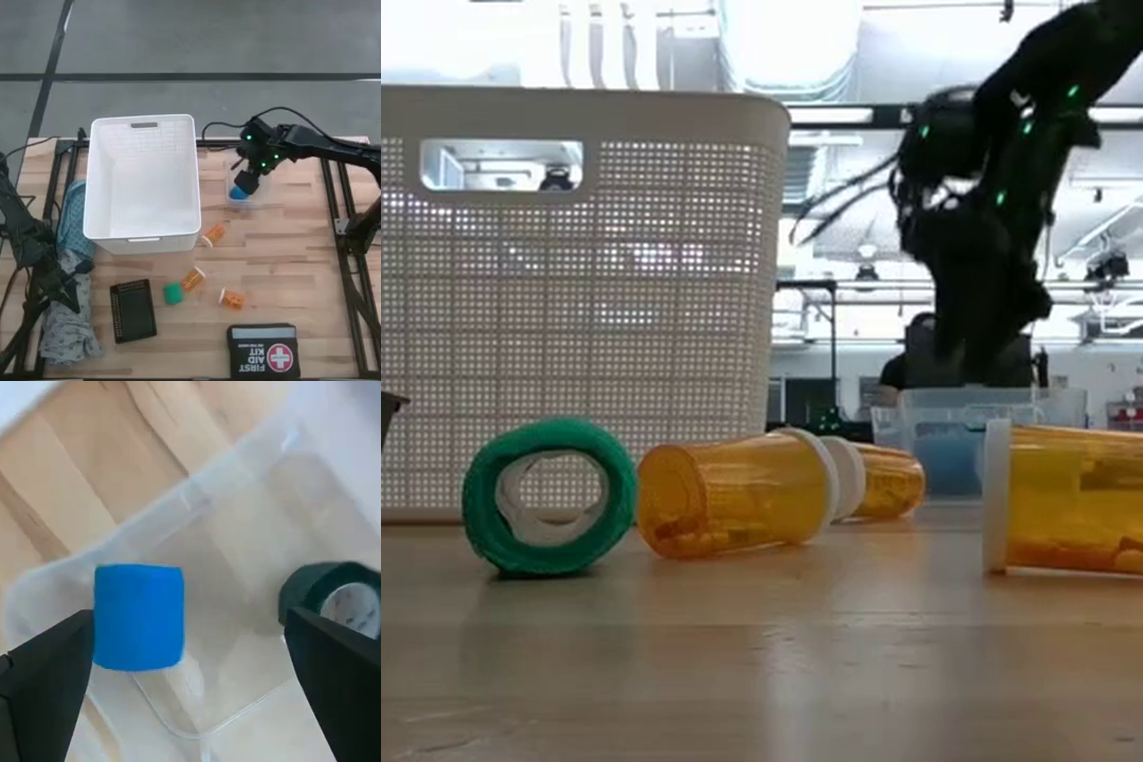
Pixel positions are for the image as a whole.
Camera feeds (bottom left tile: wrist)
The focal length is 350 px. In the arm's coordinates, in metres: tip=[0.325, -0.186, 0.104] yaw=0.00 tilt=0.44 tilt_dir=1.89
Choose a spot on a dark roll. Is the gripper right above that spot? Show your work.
Dark roll: at (342, 601)
Going straight down, the gripper lands at: (208, 608)
Gap right in the picture ~ 0.064 m
Gap up in the picture ~ 0.006 m
Picture right, in the arm's axes = (cos(yaw), sin(yaw)) = (cos(0.00), sin(0.00)) = (1.000, 0.000)
Picture up, in the arm's axes = (-sin(yaw), cos(yaw)) = (0.000, 1.000)
Move = gap right * picture right + gap up * picture up = 0.064 * (1.000, 0.000) + 0.006 * (0.000, 1.000) = (0.064, 0.006) m
New position = tip + move = (0.325, -0.186) + (0.064, 0.006) = (0.389, -0.180) m
Distance to move = sqrt(0.064**2 + 0.006**2) = 0.064 m
Lined up (within 0.02 m)? 0.064 >= 0.02, so no
